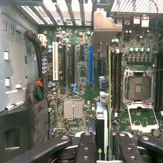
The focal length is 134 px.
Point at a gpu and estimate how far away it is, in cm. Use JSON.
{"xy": [102, 125], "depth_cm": 12.3}
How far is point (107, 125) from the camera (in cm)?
13.3
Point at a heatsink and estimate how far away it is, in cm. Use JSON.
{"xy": [73, 109], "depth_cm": 31.9}
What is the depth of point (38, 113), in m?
0.246
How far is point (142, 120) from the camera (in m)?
0.336
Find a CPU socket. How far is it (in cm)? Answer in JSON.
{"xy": [138, 89], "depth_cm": 32.7}
